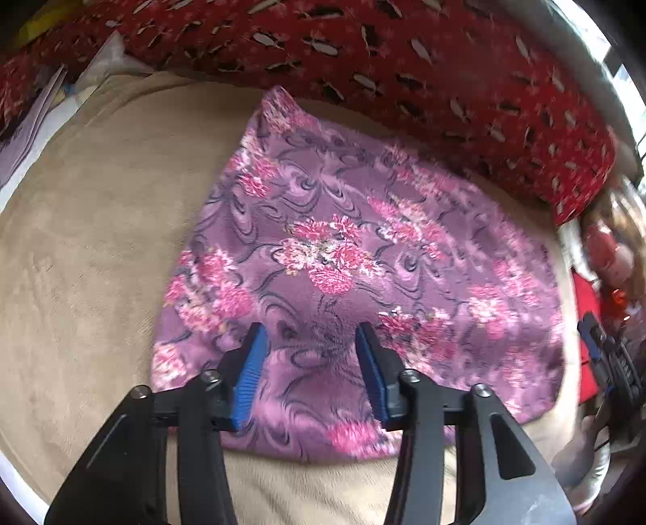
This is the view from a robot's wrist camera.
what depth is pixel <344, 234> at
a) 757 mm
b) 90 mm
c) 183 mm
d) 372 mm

c)

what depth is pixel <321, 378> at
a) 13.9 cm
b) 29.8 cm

a)

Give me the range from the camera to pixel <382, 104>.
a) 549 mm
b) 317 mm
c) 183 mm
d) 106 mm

b)

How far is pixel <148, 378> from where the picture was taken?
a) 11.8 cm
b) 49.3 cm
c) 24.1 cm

a)

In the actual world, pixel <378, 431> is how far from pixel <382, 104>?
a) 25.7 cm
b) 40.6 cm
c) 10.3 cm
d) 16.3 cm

b)

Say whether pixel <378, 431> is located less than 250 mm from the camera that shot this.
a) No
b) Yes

b)

